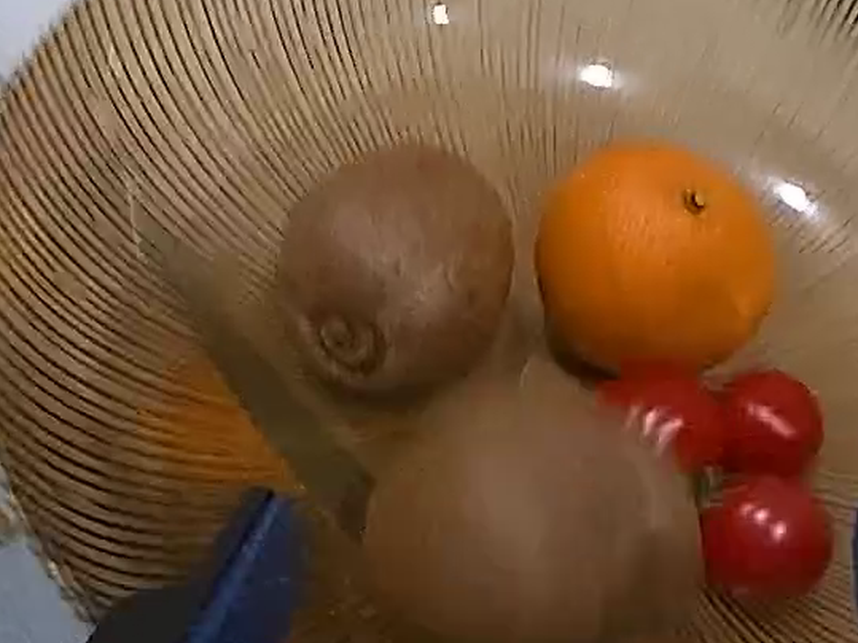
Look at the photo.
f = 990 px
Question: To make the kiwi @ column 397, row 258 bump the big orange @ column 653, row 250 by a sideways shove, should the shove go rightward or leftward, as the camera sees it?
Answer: rightward

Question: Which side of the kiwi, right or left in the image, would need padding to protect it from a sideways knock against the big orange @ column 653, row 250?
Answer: right

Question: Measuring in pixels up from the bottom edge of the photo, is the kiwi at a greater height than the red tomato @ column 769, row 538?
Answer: yes

